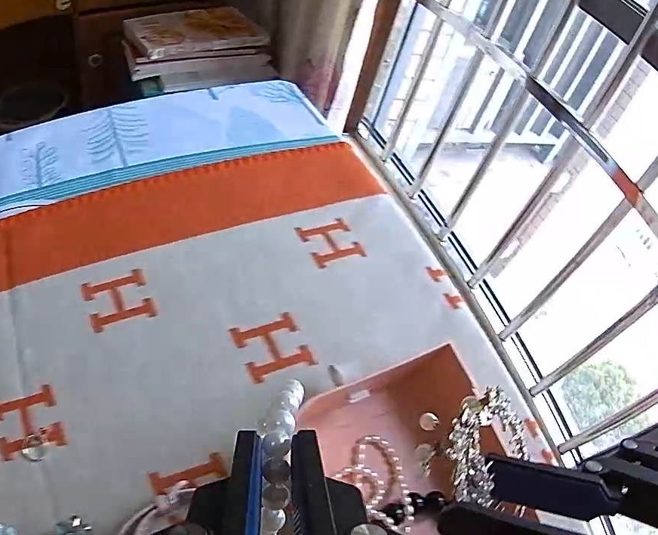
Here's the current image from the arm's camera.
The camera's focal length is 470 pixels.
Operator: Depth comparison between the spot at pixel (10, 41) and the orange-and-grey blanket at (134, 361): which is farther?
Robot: spot at pixel (10, 41)
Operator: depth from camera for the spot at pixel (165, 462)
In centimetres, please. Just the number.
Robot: 24.6
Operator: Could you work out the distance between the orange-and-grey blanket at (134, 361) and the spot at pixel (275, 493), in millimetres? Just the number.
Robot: 201
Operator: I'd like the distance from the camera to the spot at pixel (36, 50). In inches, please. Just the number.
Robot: 35.1
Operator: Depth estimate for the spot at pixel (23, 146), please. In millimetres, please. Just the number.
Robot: 378
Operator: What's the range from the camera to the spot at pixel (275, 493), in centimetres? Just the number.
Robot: 11.4
